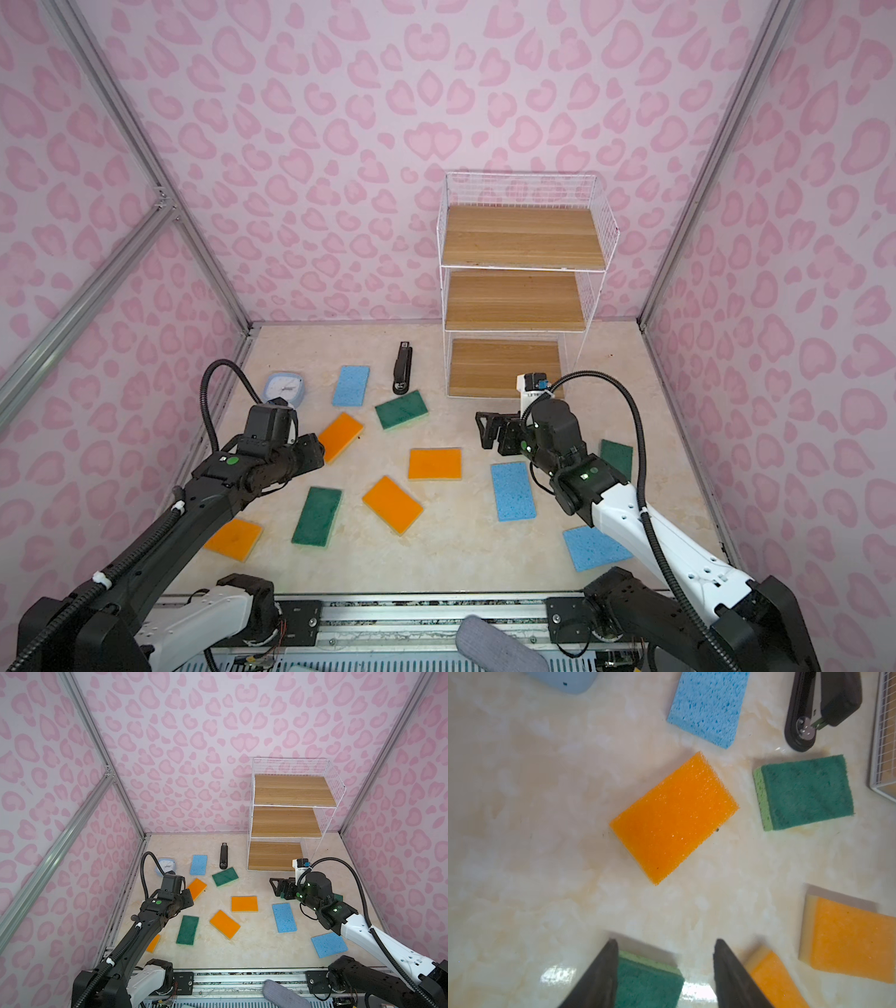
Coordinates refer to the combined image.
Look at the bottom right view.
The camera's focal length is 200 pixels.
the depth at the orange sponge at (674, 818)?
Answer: About 0.190 m.
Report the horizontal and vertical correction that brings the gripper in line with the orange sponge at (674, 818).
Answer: Right 0.011 m, up 0.017 m.
